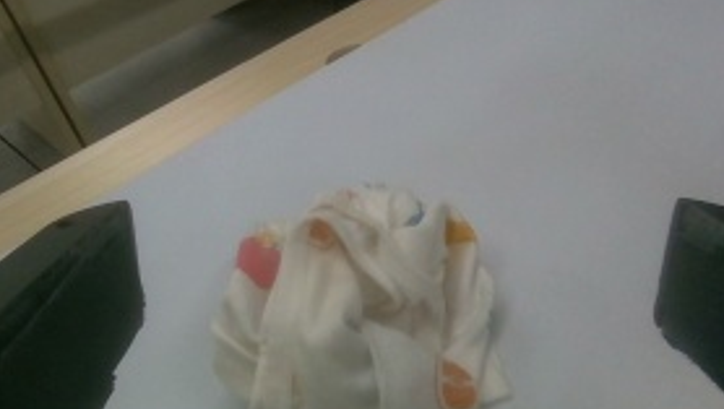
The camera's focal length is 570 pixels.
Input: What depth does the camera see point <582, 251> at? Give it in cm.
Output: 28.9
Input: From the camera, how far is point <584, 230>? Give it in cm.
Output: 29.9
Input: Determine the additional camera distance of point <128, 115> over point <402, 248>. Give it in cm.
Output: 145.9
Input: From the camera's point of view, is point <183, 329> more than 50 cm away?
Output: no
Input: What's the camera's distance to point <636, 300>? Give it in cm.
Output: 26.5
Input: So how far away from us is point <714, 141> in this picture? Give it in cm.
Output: 33.8
